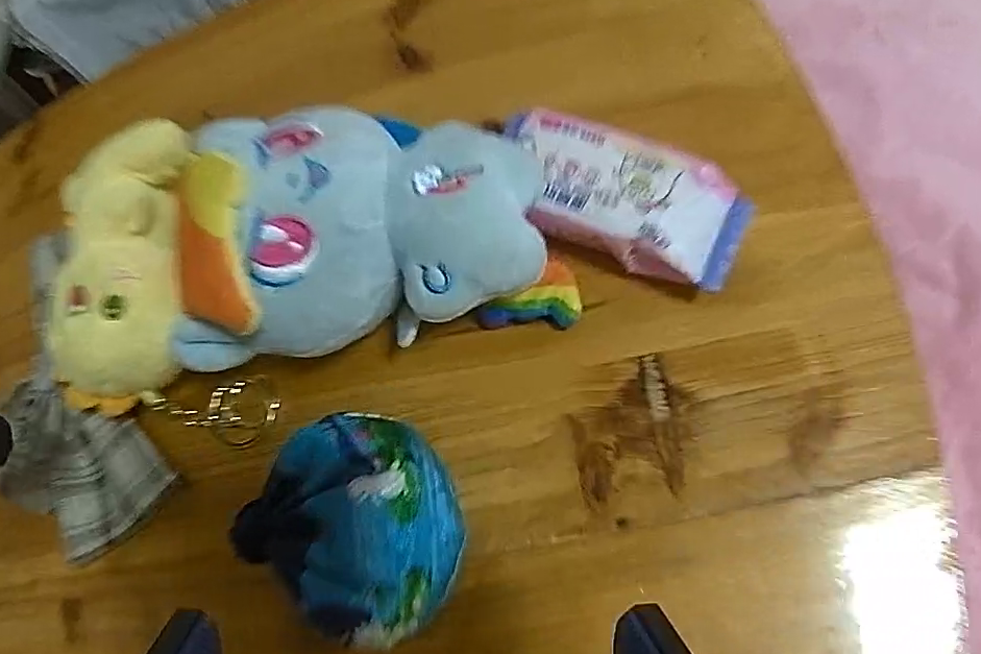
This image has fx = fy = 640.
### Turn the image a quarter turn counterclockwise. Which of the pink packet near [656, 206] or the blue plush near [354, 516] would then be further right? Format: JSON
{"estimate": "the blue plush"}

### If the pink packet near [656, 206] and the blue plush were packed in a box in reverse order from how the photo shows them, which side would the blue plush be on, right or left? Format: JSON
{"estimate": "right"}

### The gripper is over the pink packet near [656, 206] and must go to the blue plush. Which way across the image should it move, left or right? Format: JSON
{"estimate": "left"}

